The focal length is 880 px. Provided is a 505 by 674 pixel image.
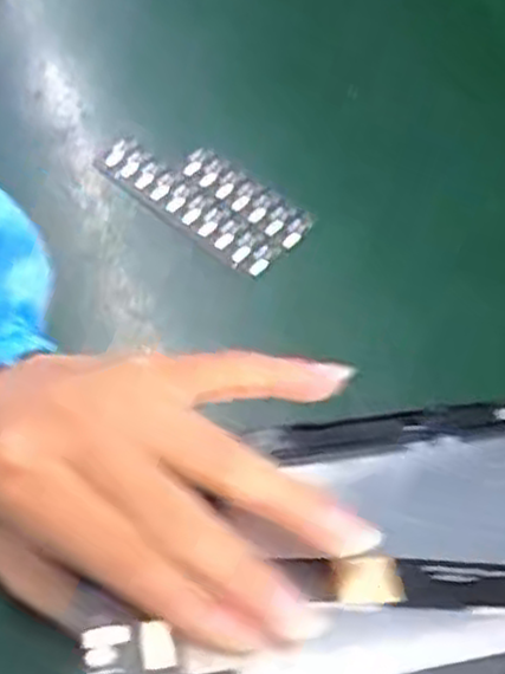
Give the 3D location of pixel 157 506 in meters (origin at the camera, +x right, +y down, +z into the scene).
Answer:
(-0.026, 0.047, 0.236)

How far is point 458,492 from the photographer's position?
0.883 feet

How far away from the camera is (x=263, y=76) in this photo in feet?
2.405

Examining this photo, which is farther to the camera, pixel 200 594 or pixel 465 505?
pixel 465 505

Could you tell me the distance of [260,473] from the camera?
0.796ft

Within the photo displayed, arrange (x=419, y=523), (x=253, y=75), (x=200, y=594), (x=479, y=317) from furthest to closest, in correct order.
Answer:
1. (x=253, y=75)
2. (x=479, y=317)
3. (x=419, y=523)
4. (x=200, y=594)

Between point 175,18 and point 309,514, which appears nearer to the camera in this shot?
point 309,514

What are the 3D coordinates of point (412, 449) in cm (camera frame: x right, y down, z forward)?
(5.0, 3.6, 27.7)

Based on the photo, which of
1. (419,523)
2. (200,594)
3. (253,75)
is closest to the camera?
(200,594)

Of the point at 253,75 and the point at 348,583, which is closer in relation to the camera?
the point at 348,583

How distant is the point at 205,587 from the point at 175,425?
48mm

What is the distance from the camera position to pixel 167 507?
23.6 cm

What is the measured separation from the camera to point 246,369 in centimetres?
26.3

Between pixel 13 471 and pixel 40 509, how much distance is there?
0.012 m

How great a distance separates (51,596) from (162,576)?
0.171 ft

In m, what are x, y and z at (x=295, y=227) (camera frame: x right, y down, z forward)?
(0.017, -0.044, 0.382)

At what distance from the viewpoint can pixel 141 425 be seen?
0.812 ft

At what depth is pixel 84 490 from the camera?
0.234m

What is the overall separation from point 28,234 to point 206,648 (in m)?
0.155

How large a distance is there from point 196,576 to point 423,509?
77mm

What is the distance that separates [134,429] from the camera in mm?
246

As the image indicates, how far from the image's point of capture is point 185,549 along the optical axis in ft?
0.759
